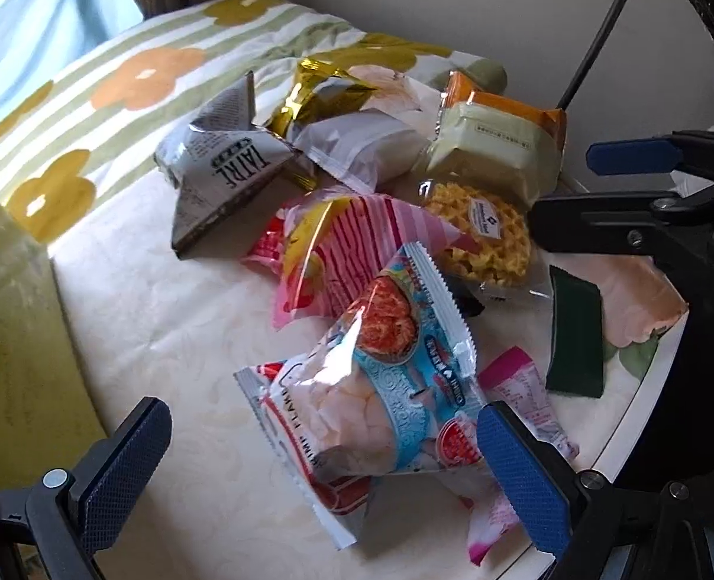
how far is the point at (123, 91) from the point at (259, 220) in real life
Options: 2937 millimetres | 1434 millimetres | 701 millimetres | 6015 millimetres
Answer: 701 millimetres
The point at (280, 543) is how far from the camera?
Options: 320 millimetres | 169 millimetres
Answer: 169 millimetres
how far the point at (424, 57) from the point at (180, 406)
Options: 652 millimetres | 332 millimetres
Answer: 652 millimetres
So how far is the point at (194, 315) from the point at (444, 434)?
Options: 176 millimetres | 80 millimetres
Answer: 176 millimetres
